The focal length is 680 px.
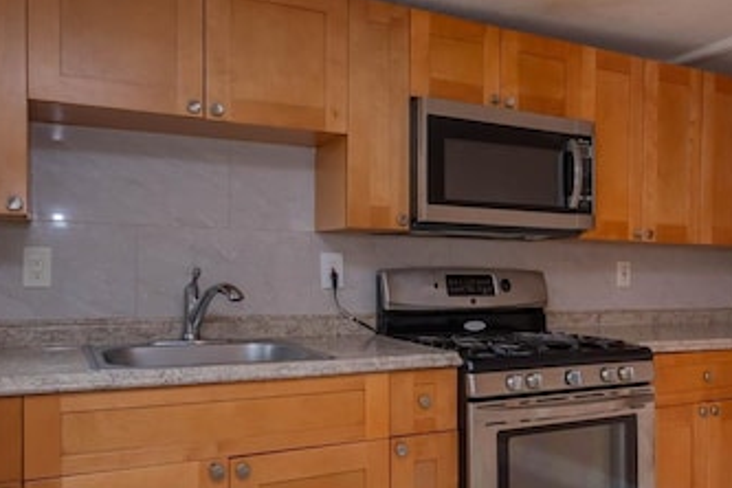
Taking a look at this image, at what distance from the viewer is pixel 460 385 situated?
1.94 metres

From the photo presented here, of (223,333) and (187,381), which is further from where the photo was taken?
(223,333)

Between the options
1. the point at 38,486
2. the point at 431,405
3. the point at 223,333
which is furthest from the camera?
the point at 223,333

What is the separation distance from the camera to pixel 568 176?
2464 millimetres

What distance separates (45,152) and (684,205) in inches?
93.0

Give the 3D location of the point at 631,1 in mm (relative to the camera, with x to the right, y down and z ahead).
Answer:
(915, -820, 2417)

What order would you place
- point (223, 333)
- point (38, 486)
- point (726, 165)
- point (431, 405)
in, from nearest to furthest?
1. point (38, 486)
2. point (431, 405)
3. point (223, 333)
4. point (726, 165)

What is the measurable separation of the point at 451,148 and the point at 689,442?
1.35 m

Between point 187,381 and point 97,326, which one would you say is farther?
point 97,326

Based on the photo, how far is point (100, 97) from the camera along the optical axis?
189cm

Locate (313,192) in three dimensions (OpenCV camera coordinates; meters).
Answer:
(-0.18, -0.17, 2.44)

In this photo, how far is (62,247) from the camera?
2.12 meters

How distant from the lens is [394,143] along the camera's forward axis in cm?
225

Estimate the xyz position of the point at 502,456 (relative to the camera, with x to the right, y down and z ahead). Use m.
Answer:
(0.40, 0.62, 1.92)

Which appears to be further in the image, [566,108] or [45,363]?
[566,108]

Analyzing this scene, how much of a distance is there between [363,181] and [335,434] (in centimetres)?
83

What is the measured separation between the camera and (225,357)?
219cm

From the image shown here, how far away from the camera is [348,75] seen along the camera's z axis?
7.22 ft

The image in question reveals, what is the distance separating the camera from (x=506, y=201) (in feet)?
7.78

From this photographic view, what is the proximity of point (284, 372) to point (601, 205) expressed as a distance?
4.92 feet

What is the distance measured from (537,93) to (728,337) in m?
1.17

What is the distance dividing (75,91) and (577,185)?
1.63m

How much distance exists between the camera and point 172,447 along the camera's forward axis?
1593 mm
